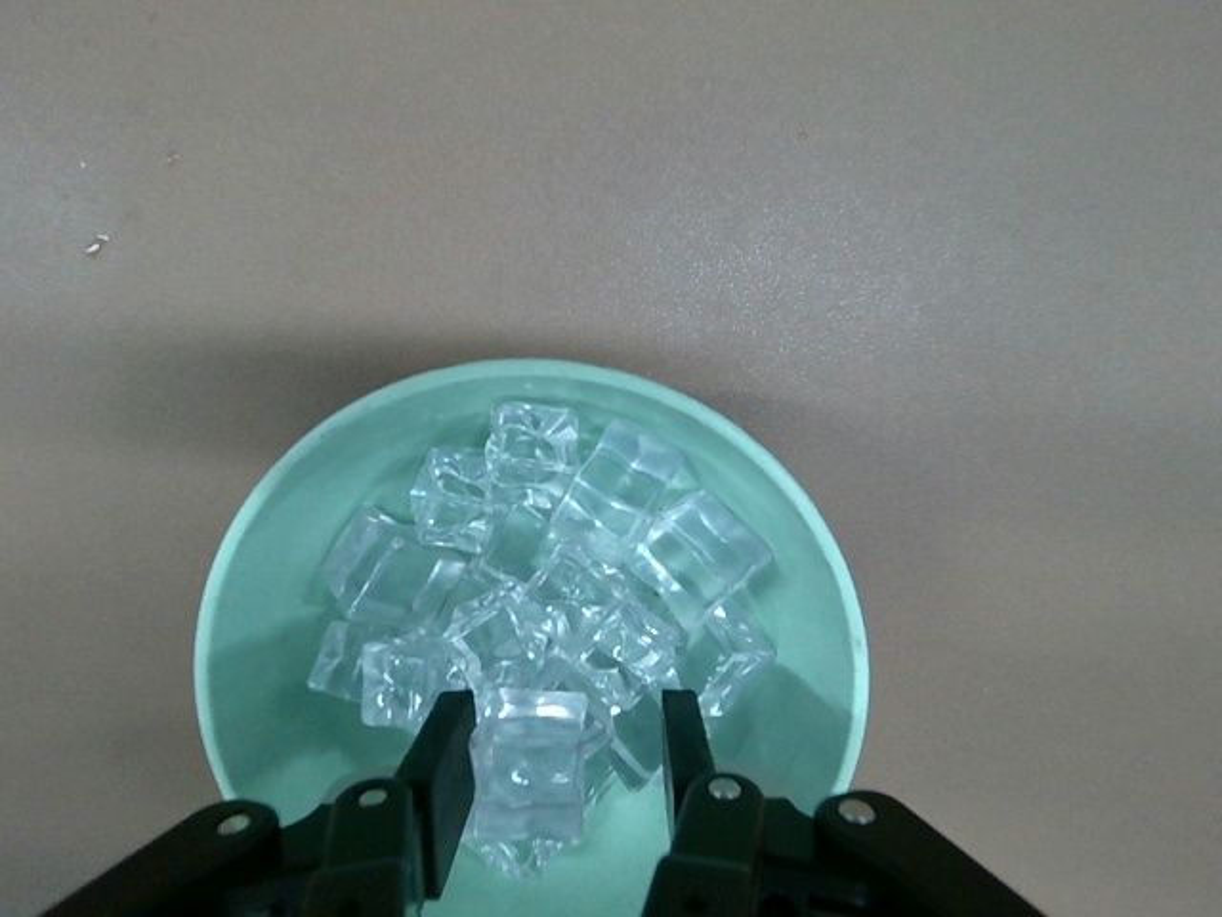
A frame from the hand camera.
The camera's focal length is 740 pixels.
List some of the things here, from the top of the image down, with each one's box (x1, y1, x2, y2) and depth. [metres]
light green bowl: [195, 359, 869, 917], 0.156 m
clear ice cube: [485, 401, 580, 512], 0.162 m
clear ice cube: [552, 420, 684, 564], 0.163 m
clear ice cube: [411, 449, 496, 554], 0.166 m
clear ice cube: [628, 491, 771, 629], 0.164 m
clear ice cube: [321, 504, 414, 608], 0.167 m
clear ice cube: [477, 506, 550, 583], 0.170 m
clear ice cube: [521, 546, 624, 655], 0.170 m
clear ice cube: [445, 583, 546, 692], 0.169 m
clear ice cube: [594, 598, 685, 692], 0.169 m
clear ice cube: [676, 602, 775, 718], 0.169 m
clear ice cube: [307, 621, 393, 701], 0.170 m
clear ice cube: [361, 638, 466, 732], 0.169 m
clear ice cube: [468, 690, 588, 842], 0.159 m
clear ice cube: [609, 692, 663, 789], 0.173 m
clear ice cube: [582, 747, 617, 812], 0.175 m
clear ice cube: [466, 839, 563, 879], 0.171 m

